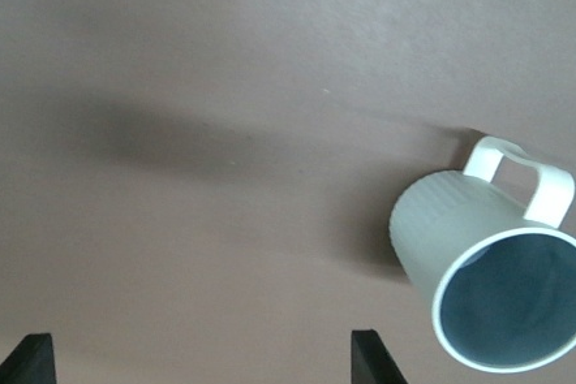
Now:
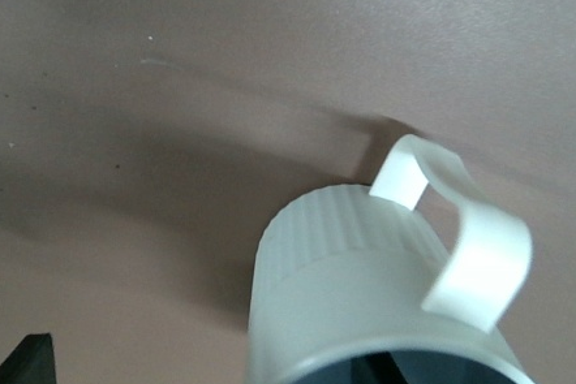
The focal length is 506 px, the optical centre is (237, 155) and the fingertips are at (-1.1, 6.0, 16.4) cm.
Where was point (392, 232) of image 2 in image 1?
[488, 190]
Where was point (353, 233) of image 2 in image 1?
[467, 192]
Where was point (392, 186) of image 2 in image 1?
[477, 168]
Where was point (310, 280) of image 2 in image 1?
[453, 217]
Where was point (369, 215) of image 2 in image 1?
[470, 183]
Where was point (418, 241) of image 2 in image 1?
[503, 195]
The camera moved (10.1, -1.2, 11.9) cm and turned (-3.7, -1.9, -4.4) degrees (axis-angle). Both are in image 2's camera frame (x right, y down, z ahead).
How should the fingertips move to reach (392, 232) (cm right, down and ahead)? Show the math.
Match in image 1: (488, 190)
Lens distortion: small
Without the rotation = (488, 190) rotated by (3.7, 1.9, 4.4) degrees = (506, 178)
Shift in x = 506 - 392 = 114 px
Pixels from centre = 506 - 237 = 269 px
Depth = (focal length * move right - pixels from centre * move ahead) / shift = (506 * 10.1 - 269 * 11.9) / 114 = (5110.6 - 3201.1) / 114 = 1909.5 / 114 = 16.8 cm
Right of the camera = (x - centre x) * depth / focal length = (392 - 237) * 16.8 / 506 = 5.1 cm
Down from the camera = (y - centre y) * depth / focal length = (232 - 155) * 16.8 / 506 = 2.6 cm
From the fingertips = (right, down, depth) - fingertips = (5.1, 2.6, 16.8) - (-1.1, 6.0, 16.4) = (6.2, -3.4, 0.4) cm
Between the fingers? no
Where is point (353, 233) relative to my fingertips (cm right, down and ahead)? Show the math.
Match in image 1: (467, 192)
Lens distortion: small
Without the rotation = (467, 192) rotated by (3.7, 1.9, 4.4) degrees = (484, 178)
Shift in x = 484 - 353 = 131 px
Pixels from centre = 484 - 237 = 247 px
Depth = (focal length * move right - pixels from centre * move ahead) / shift = (506 * 10.1 - 247 * 11.9) / 131 = (5110.6 - 2939.3) / 131 = 2171.3 / 131 = 16.6 cm
Right of the camera = (x - centre x) * depth / focal length = (353 - 237) * 16.6 / 506 = 3.8 cm
Down from the camera = (y - centre y) * depth / focal length = (233 - 155) * 16.6 / 506 = 2.6 cm
From the fingertips = (right, down, depth) - fingertips = (3.8, 2.6, 16.6) - (-1.1, 6.0, 16.4) = (4.9, -3.4, 0.2) cm
Between the fingers? no
